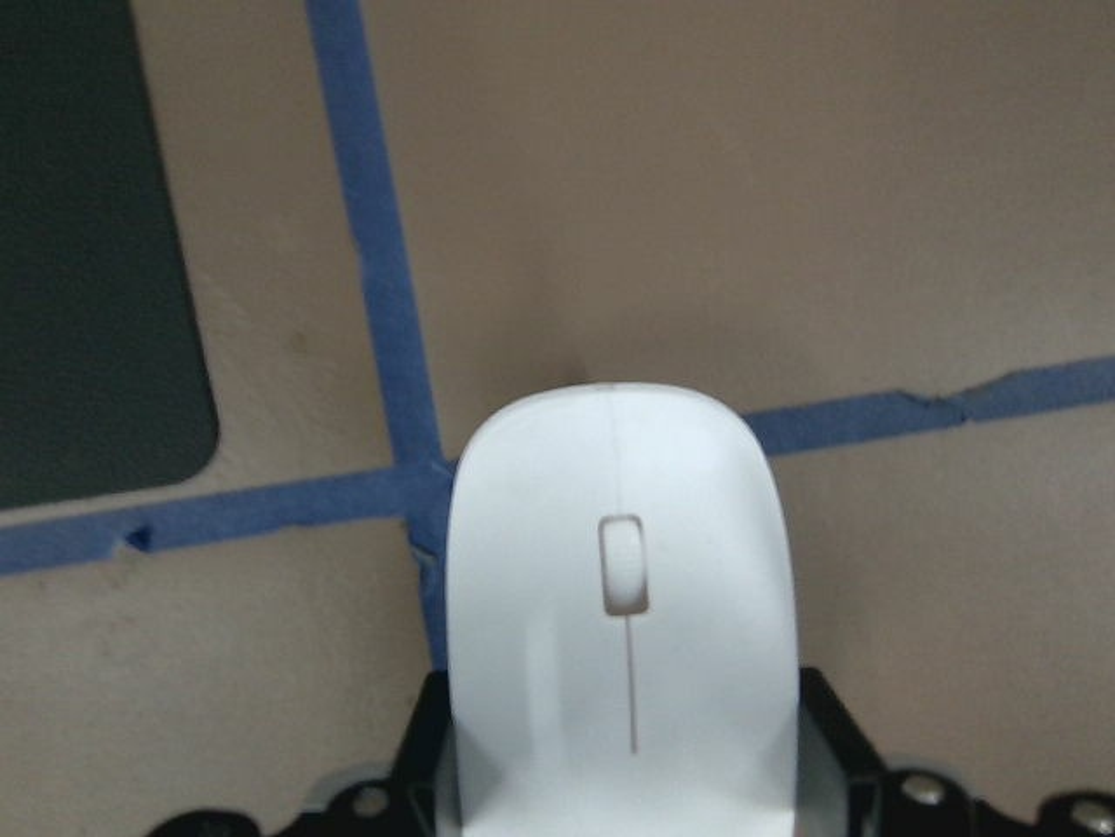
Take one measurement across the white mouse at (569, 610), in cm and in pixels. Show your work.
Actual size ≈ 5.9 cm
Edges: (448, 610), (793, 610)
Apparent size = 793 - 448 = 345 px
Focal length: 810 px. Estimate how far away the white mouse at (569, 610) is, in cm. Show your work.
Distance = focal length * actual size / apparent size = 810 * 5.9 / 345 = 13.9 cm
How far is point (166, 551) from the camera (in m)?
0.165
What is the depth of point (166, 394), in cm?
15.9
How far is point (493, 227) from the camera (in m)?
0.159
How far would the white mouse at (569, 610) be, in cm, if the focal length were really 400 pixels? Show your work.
Distance = focal length * actual size / apparent size = 400 * 5.9 / 345 = 6.8 cm
